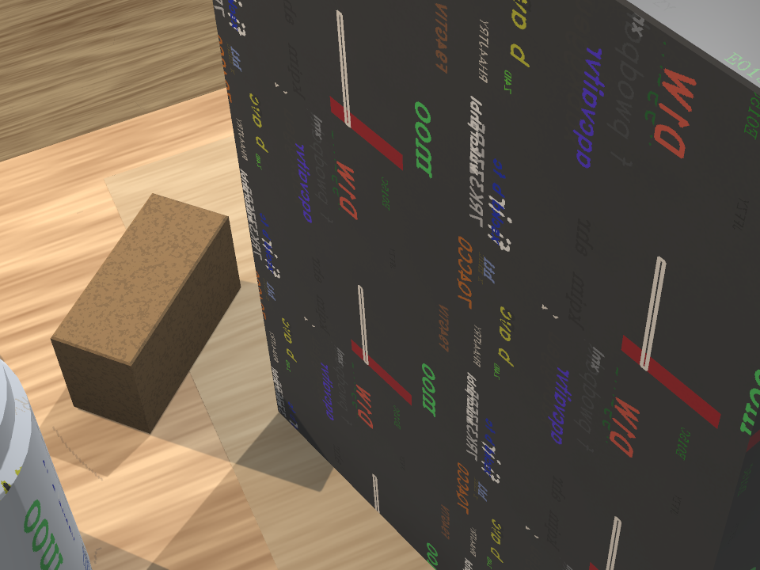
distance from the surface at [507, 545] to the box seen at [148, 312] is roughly 173 millimetres
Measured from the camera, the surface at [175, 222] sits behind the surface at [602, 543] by 176 millimetres.
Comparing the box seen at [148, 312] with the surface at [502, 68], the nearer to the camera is the surface at [502, 68].
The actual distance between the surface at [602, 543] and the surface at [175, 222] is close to 248 millimetres.
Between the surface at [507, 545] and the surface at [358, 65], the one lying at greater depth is the surface at [507, 545].
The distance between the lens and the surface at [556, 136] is 326 millimetres.
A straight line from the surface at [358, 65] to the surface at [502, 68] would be 62 millimetres long.
